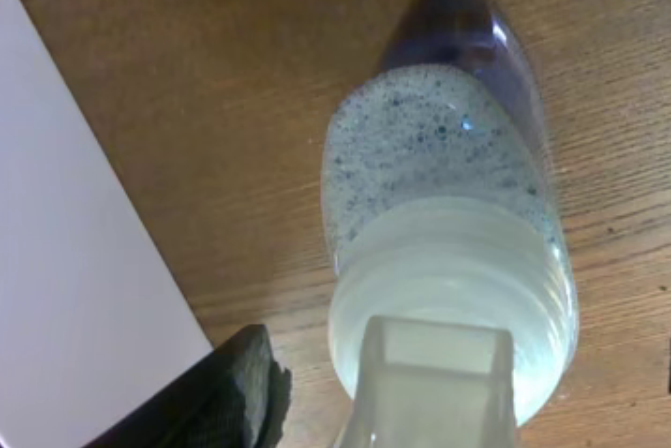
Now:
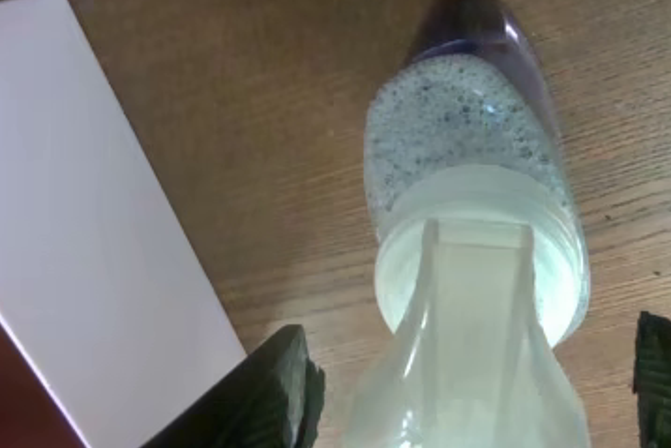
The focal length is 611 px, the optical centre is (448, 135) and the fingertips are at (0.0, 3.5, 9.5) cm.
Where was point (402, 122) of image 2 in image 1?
[367, 142]
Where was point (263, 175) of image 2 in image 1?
[238, 185]
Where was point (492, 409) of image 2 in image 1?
out of view
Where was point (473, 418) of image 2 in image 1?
out of view
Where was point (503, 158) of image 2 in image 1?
[483, 188]
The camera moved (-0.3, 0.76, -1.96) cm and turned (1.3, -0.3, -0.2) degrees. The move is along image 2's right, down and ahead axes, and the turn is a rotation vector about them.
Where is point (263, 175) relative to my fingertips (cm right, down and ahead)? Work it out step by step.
In image 1: (238, 185)
Lens distortion: small
With the camera's turn undone = (238, 185) rotated by (-1.3, 0.3, 0.2) degrees = (241, 198)
Shift in y = 198 − 175 = 23 px
Pixels from centre = 198 − 135 = 63 px
Depth = (focal length × move down − pixels from centre × move ahead) ÷ shift = (611 × 0.76 − 63 × (-1.96)) ÷ 23 = (464.36 − (-123.48)) ÷ 23 = 587.84 ÷ 23 = 25.6 cm
Right of the camera = (x − centre x) × depth ÷ focal length = (263 − 448) × 25.6 ÷ 611 = -7.8 cm
Down from the camera = (y − centre y) × depth ÷ focal length = (175 − 135) × 25.6 ÷ 611 = 1.7 cm
Offset = (right, down, depth) − fingertips = (-7.8, 1.7, 25.6) − (0.0, 3.5, 9.5) = (-7.8, -1.8, 16.1) cm
Would closing now pinch that exact spot? no
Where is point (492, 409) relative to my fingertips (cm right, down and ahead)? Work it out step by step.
In image 1: out of view, so can't triangulate
Depth by eye ≈ 8.5 cm
Right of the camera = (x − centre x) × depth ÷ focal length = (492 − 448) × 8.5 ÷ 611 = 0.6 cm
Down from the camera = (y − centre y) × depth ÷ focal length = (409 − 135) × 8.5 ÷ 611 = 3.8 cm
Offset = (right, down, depth) − fingertips = (0.6, 3.8, 8.5) − (0.0, 3.5, 9.5) = (0.6, 0.3, -1.0) cm
Would closing now pinch that exact spot? yes
